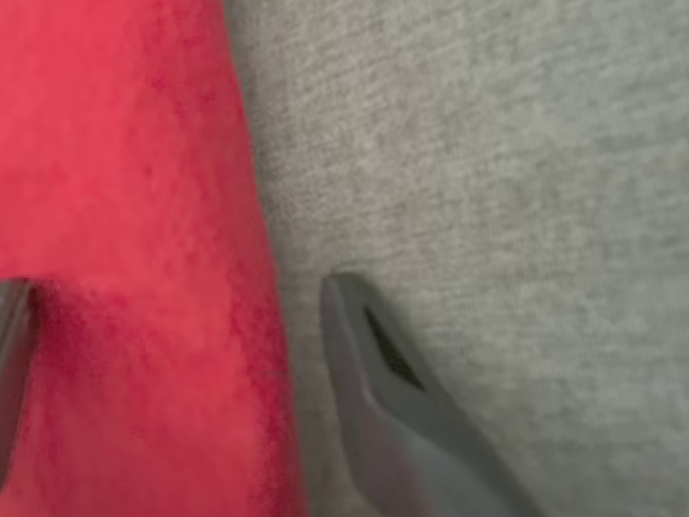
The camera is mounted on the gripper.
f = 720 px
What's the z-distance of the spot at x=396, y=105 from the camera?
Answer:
It's about 4.0 in away.
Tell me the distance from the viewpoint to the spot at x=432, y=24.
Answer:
Roughly 3.9 in.
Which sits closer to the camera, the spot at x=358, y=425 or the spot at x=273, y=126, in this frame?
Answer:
Pretty sure it's the spot at x=358, y=425.
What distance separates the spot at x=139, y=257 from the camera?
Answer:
Depth: 4.0 in.
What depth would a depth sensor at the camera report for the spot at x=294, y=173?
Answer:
Roughly 4.2 in from the viewpoint.
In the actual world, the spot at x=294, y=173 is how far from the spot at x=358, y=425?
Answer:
About 1.5 in apart.
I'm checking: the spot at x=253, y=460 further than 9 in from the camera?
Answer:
Nope.
